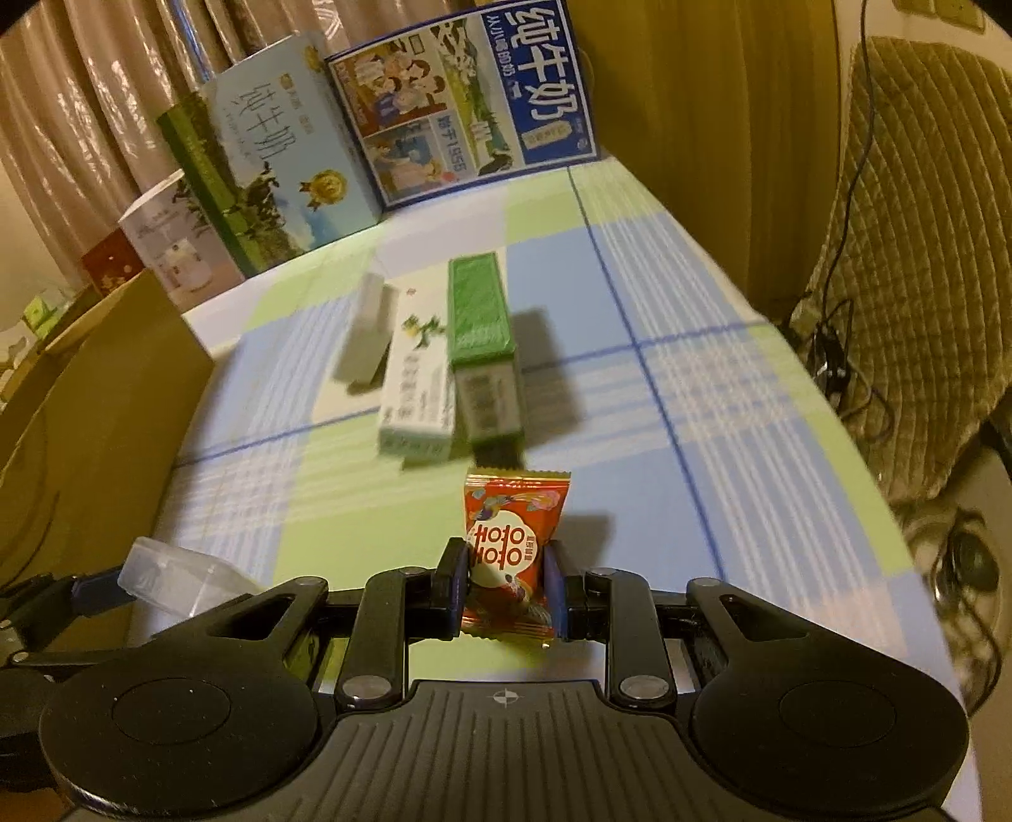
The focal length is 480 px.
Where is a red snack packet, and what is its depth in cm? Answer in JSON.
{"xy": [511, 509], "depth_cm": 14.3}
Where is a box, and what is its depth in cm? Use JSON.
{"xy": [124, 401], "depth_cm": 27.8}
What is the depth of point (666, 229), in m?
0.357
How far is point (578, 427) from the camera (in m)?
0.246
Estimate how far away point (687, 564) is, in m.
0.183
